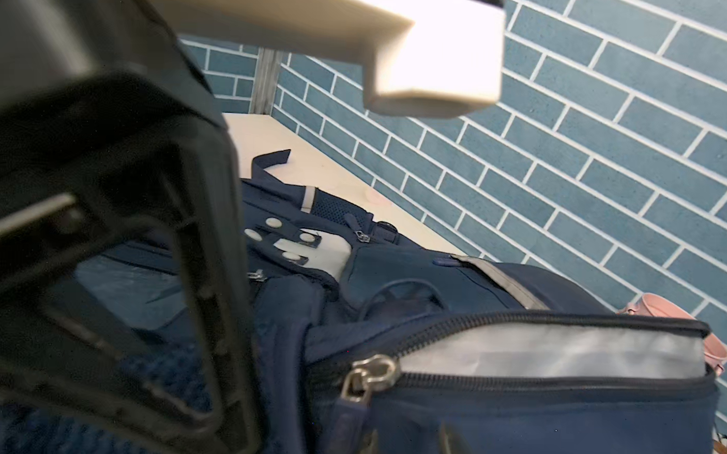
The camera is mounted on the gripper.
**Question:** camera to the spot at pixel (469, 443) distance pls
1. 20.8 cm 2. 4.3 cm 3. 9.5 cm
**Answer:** 3

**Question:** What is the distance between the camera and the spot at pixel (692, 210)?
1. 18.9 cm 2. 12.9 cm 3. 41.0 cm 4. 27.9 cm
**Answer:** 3

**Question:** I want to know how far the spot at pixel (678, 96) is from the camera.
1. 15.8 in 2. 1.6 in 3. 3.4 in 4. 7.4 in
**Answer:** 1

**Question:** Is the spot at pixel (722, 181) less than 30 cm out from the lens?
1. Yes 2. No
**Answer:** 2

